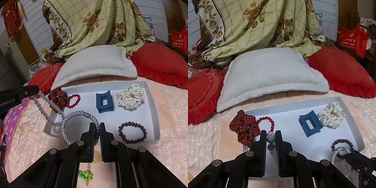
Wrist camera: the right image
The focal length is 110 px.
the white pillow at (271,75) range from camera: 340 mm.
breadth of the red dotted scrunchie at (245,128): 78 mm.
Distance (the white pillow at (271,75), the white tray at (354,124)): 318 mm.
